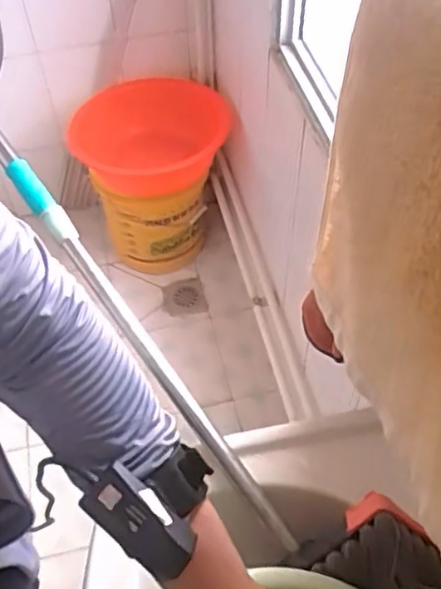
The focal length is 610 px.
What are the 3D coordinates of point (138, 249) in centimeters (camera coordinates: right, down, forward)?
(-22.2, -12.2, 164.4)

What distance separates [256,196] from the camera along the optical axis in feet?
5.317

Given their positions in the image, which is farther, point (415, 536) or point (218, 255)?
point (218, 255)

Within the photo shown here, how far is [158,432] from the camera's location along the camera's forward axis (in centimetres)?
42.1

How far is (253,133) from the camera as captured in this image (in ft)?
4.928

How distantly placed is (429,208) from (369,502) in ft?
1.170

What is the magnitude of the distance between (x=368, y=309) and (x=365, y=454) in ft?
1.134

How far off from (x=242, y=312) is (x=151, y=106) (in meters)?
0.587

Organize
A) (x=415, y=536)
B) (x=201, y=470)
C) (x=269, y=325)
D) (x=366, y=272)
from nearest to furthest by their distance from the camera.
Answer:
(x=366, y=272) → (x=201, y=470) → (x=415, y=536) → (x=269, y=325)

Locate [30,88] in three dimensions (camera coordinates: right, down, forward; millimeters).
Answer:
(-470, -508, 1462)

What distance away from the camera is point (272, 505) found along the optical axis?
0.634m

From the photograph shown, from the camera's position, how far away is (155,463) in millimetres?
411

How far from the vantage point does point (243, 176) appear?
5.313ft

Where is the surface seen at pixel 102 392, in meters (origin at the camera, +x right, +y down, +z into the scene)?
(-0.075, 0.061, 0.398)

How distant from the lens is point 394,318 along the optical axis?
307mm

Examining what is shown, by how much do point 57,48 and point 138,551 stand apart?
1313 millimetres

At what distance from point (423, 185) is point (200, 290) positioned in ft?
4.789

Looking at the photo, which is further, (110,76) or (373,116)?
(110,76)

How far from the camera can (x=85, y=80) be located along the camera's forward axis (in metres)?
1.461

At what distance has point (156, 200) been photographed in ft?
4.686

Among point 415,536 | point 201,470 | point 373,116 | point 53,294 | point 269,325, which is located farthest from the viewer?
point 269,325

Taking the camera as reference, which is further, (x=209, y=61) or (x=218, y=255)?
(x=218, y=255)

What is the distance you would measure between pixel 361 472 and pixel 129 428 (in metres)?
0.313
